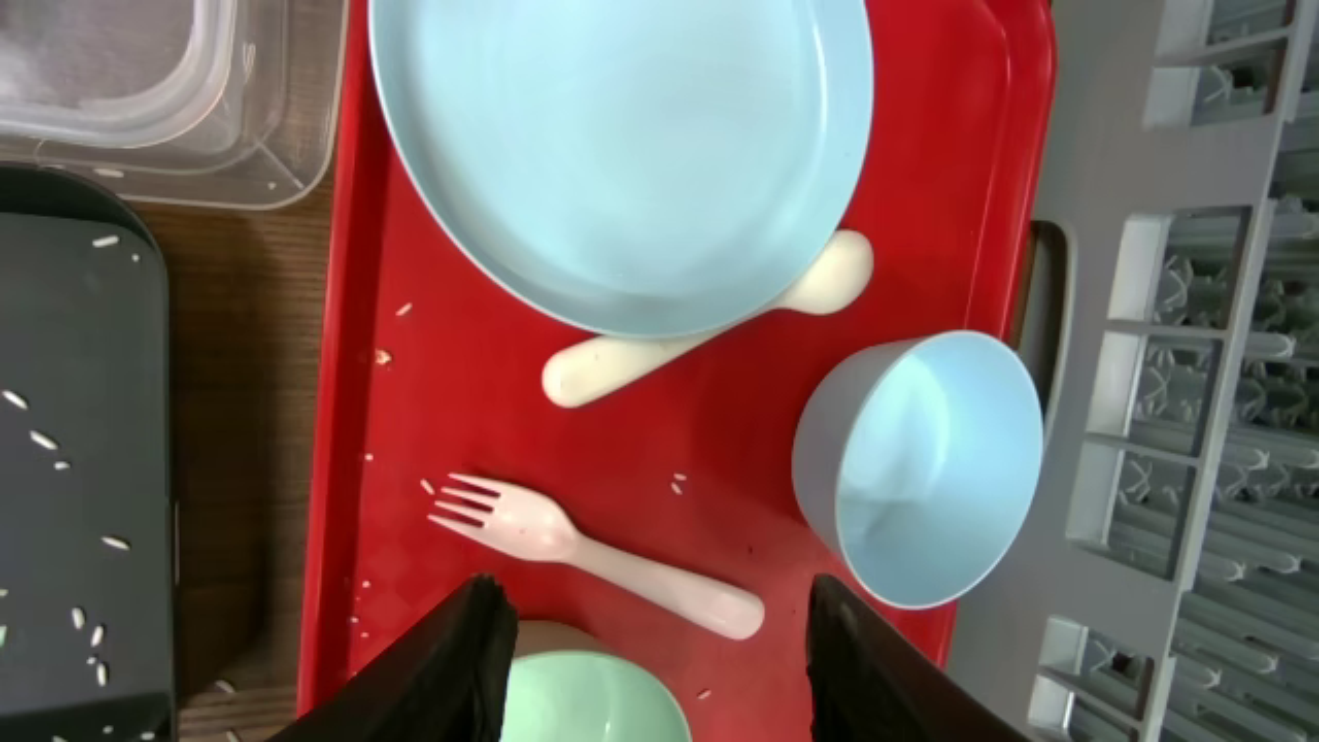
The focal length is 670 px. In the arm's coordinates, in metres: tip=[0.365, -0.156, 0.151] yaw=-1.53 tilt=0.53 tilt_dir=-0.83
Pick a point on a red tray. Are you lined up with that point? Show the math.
Red tray: at (446, 411)
Where the gripper would land: (477, 414)
Error right in the picture ≈ -0.011 m
Error up in the picture ≈ 0.001 m
Picture right, in the arm's axes = (cos(yaw), sin(yaw)) = (cos(-1.53), sin(-1.53)) = (0.041, -0.999)
Picture up, in the arm's axes = (-sin(yaw), cos(yaw)) = (0.999, 0.041)
Move = error right × picture right + error up × picture up = -0.011 × (0.041, -0.999) + 0.001 × (0.999, 0.041) = (0.001, 0.011) m
Target = tip + move = (0.365, -0.156) + (0.001, 0.011) = (0.366, -0.145) m
Length of the move = √(0.001² + 0.011²) = 0.011 m
Lined up (within 0.02 m)? 0.011 < 0.02, so yes
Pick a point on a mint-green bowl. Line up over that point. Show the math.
Mint-green bowl: at (584, 697)
Where the gripper would land: (477, 414)
Error right in the picture ≈ 0.036 m
Error up in the picture ≈ -0.114 m
Picture right, in the arm's axes = (cos(yaw), sin(yaw)) = (cos(-1.53), sin(-1.53)) = (0.041, -0.999)
Picture up, in the arm's axes = (-sin(yaw), cos(yaw)) = (0.999, 0.041)
Move = error right × picture right + error up × picture up = 0.036 × (0.041, -0.999) + (-0.114) × (0.999, 0.041) = (-0.112, -0.041) m
Target = tip + move = (0.365, -0.156) + (-0.112, -0.041) = (0.253, -0.197) m
Length of the move = √((-0.112)² + (-0.041)²) = 0.119 m
Lined up already (within 0.02 m)? 0.119 ≥ 0.02, so no
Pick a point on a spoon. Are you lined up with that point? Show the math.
Spoon: at (606, 361)
Where the gripper would land: (477, 414)
Error right in the picture ≈ 0.047 m
Error up in the picture ≈ 0.018 m
Picture right, in the arm's axes = (cos(yaw), sin(yaw)) = (cos(-1.53), sin(-1.53)) = (0.041, -0.999)
Picture up, in the arm's axes = (-sin(yaw), cos(yaw)) = (0.999, 0.041)
Move = error right × picture right + error up × picture up = 0.047 × (0.041, -0.999) + 0.018 × (0.999, 0.041) = (0.020, -0.046) m
Target = tip + move = (0.365, -0.156) + (0.020, -0.046) = (0.385, -0.202) m
Length of the move = √(0.020² + (-0.046)²) = 0.050 m
Lined up (within 0.02 m)? 0.050 ≥ 0.02, so no
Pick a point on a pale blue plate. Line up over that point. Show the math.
Pale blue plate: at (633, 132)
Where the gripper would land: (477, 414)
Error right in the picture ≈ 0.058 m
Error up in the picture ≈ 0.102 m
Picture right, in the arm's axes = (cos(yaw), sin(yaw)) = (cos(-1.53), sin(-1.53)) = (0.041, -0.999)
Picture up, in the arm's axes = (-sin(yaw), cos(yaw)) = (0.999, 0.041)
Move = error right × picture right + error up × picture up = 0.058 × (0.041, -0.999) + 0.102 × (0.999, 0.041) = (0.104, -0.054) m
Target = tip + move = (0.365, -0.156) + (0.104, -0.054) = (0.469, -0.210) m
Length of the move = √(0.104² + (-0.054)²) = 0.117 m
Lined up already (within 0.02 m)? 0.117 ≥ 0.02, so no
